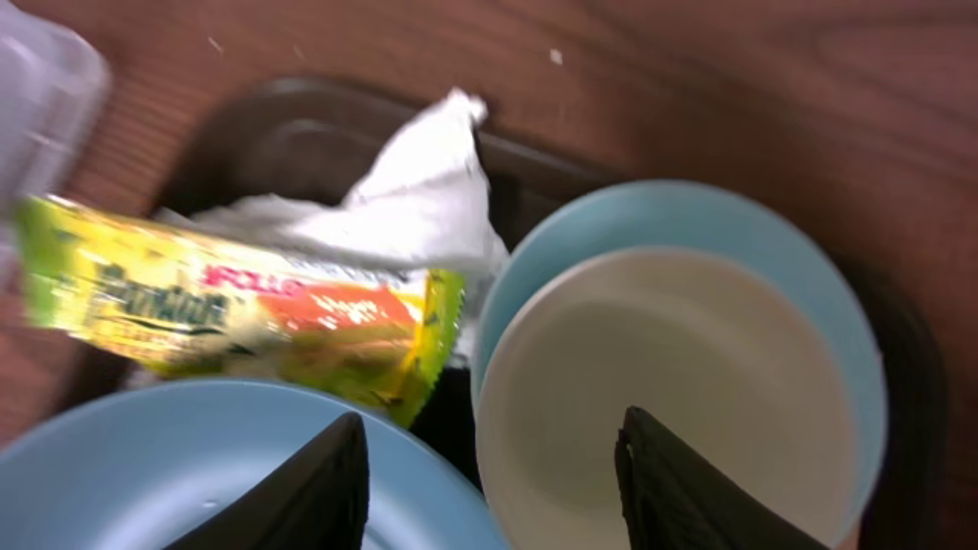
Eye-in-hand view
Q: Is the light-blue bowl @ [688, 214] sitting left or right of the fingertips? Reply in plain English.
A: For the light-blue bowl @ [688, 214], it's right.
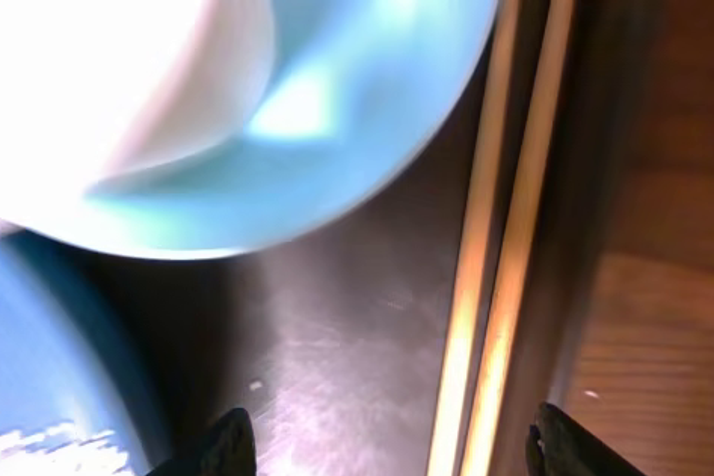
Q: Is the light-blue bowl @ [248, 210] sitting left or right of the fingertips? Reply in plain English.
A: For the light-blue bowl, it's left.
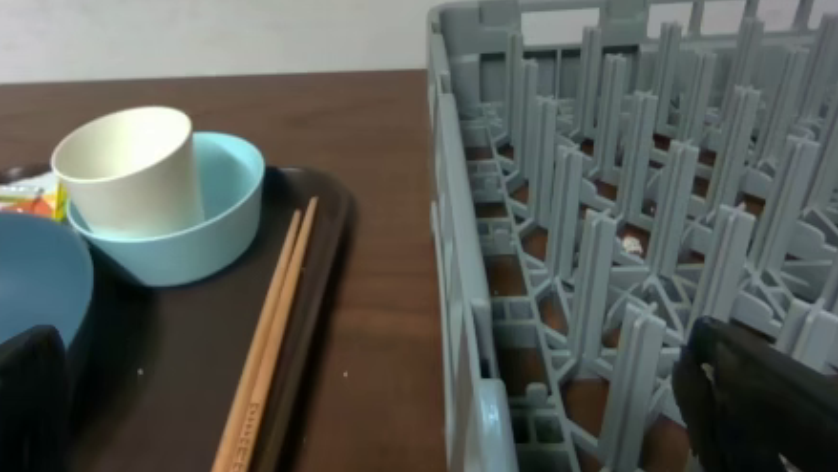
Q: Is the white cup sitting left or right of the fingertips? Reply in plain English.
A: For the white cup, it's left.
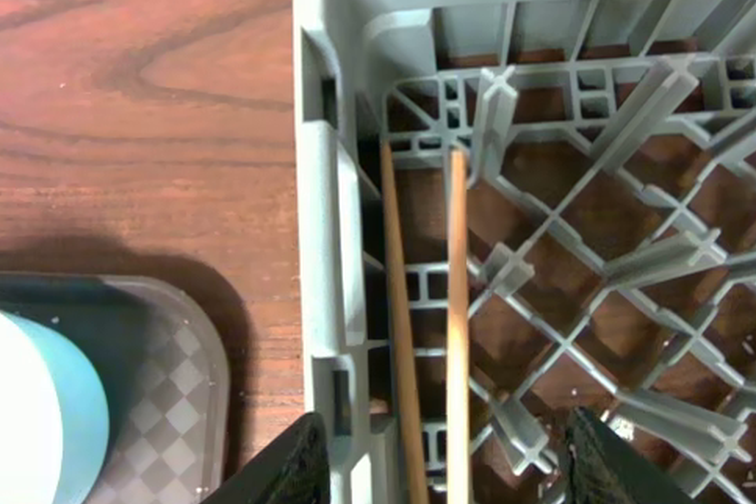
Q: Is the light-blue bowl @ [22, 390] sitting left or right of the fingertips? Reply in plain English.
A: For the light-blue bowl, it's left.
